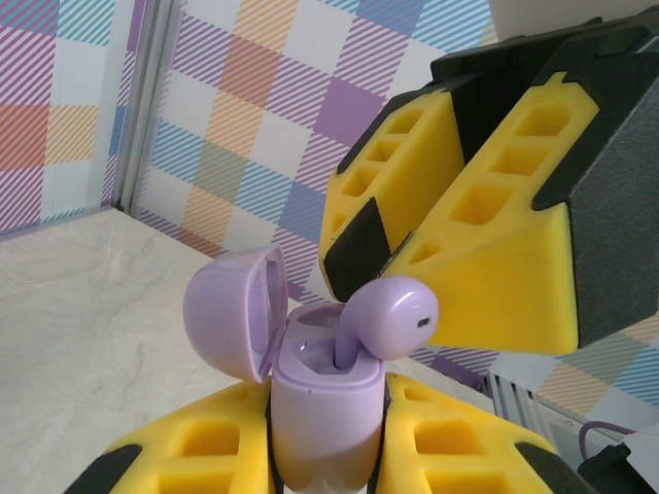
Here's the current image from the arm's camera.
The lilac earbud seen at (x=396, y=320) — how wide is it in reality? Answer: approx. 2 cm
What's the range from the camera to the pale lilac charging case seen at (x=324, y=422)? Answer: approx. 6 cm
